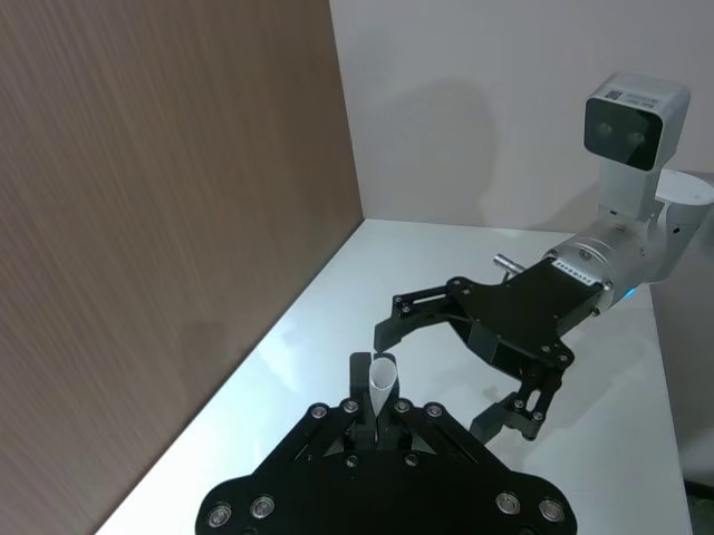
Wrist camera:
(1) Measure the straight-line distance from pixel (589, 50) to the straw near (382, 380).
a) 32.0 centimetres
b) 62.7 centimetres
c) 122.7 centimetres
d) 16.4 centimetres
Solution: b) 62.7 centimetres
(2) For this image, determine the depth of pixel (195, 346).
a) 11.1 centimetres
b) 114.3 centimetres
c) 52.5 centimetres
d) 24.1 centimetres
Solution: c) 52.5 centimetres
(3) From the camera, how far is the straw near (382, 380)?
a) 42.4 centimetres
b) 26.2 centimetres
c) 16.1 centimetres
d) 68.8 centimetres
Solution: c) 16.1 centimetres
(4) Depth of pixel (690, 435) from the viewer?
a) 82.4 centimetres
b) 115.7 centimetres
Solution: a) 82.4 centimetres
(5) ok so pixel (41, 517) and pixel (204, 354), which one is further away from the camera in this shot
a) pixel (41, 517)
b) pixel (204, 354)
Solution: b) pixel (204, 354)
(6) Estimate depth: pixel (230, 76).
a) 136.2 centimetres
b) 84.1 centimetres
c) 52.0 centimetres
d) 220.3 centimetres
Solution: c) 52.0 centimetres
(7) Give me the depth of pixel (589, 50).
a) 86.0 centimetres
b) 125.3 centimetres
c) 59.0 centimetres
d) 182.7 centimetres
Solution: c) 59.0 centimetres
